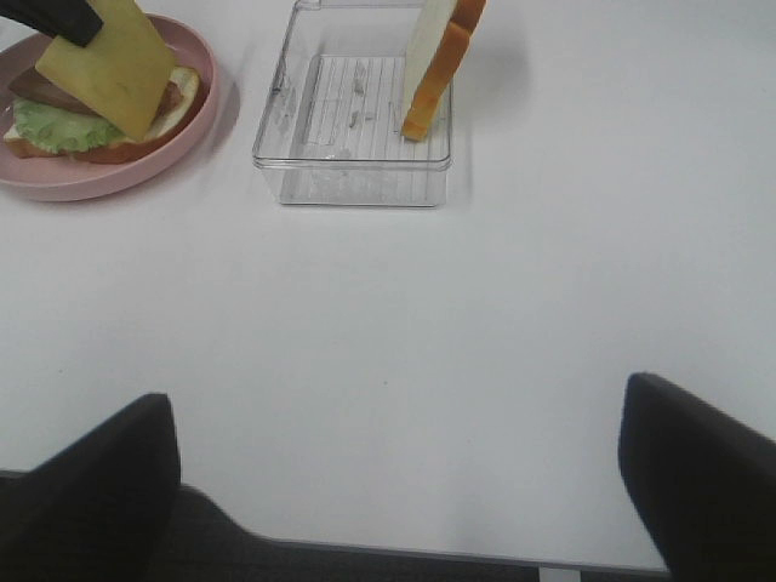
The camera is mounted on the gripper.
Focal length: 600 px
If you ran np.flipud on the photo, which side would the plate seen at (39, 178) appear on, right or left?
left

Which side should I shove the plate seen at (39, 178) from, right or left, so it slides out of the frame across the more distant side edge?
left

